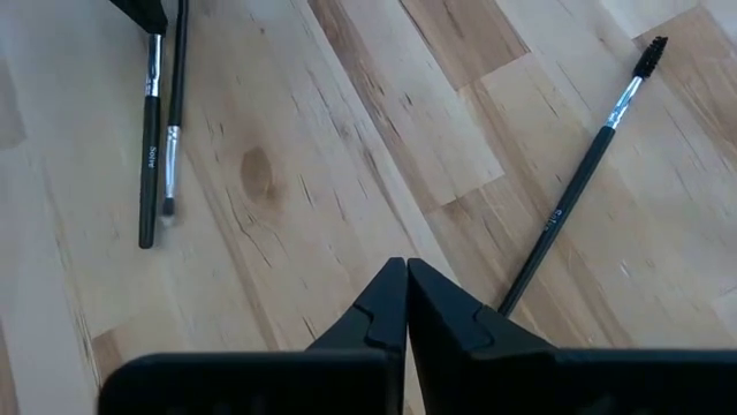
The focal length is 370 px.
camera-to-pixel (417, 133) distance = 18.5 cm
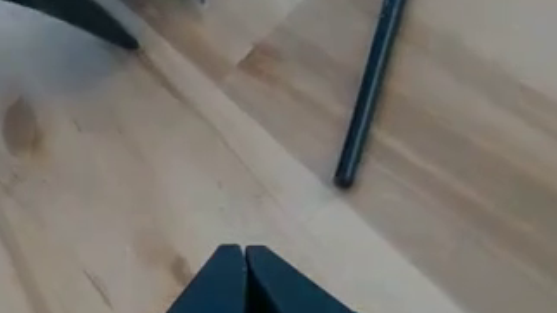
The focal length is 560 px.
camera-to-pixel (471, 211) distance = 13.9 cm
